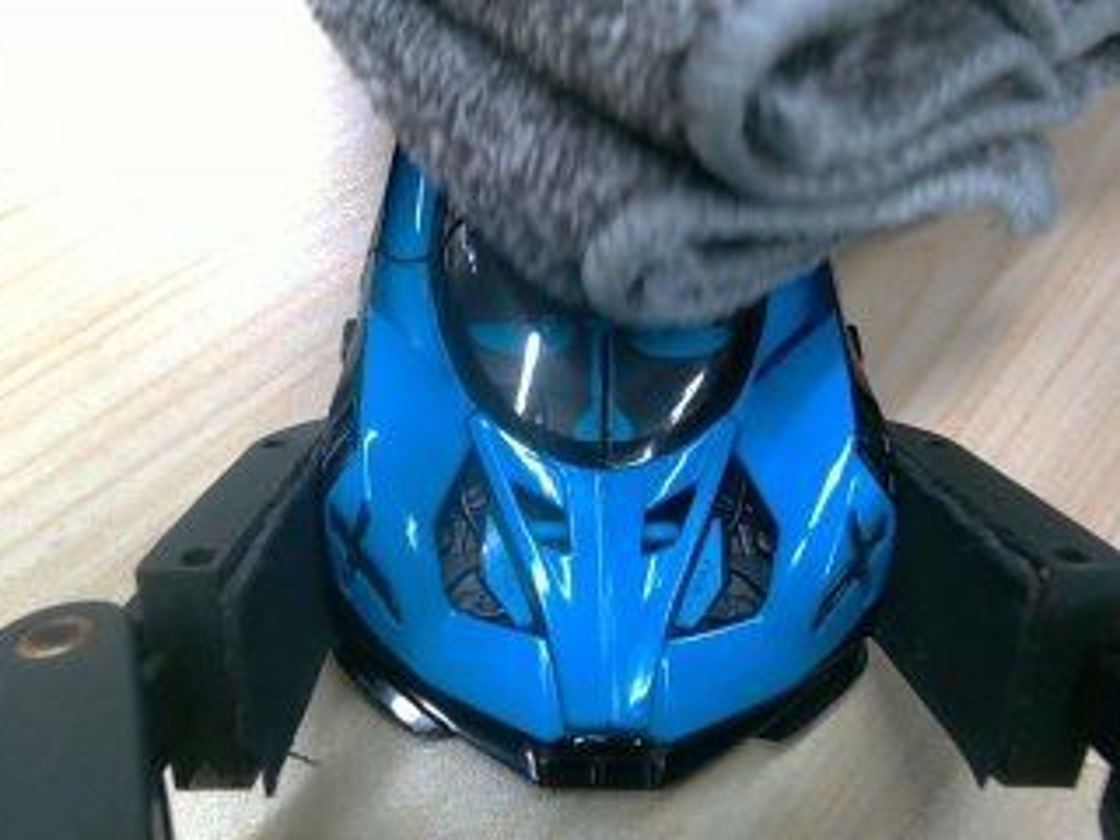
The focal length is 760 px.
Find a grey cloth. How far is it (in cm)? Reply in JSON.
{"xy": [666, 141], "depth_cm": 7.9}
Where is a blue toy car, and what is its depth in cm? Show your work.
Pixel: (610, 523)
Opposite edges: (331, 432), (883, 577)
Size in pixels = √((883 - 331)² + (577 - 432)²) = 571 px
Actual size ≈ 6.1 cm
Depth = focal length × actual size / size in pixels = 760 × 6.1 / 571 = 8.1 cm
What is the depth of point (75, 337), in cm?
13.0
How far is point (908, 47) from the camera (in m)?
0.08
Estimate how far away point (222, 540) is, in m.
0.07
